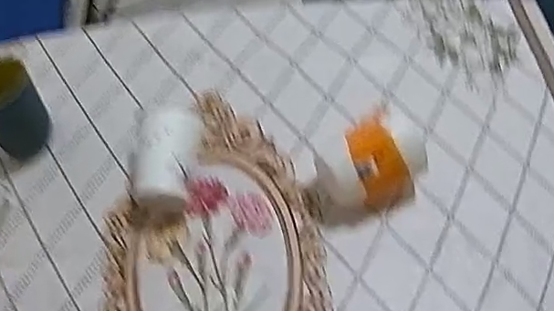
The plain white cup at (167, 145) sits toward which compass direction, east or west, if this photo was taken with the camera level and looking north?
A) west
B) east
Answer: A)
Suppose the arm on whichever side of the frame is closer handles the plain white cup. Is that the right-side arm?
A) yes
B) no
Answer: B)
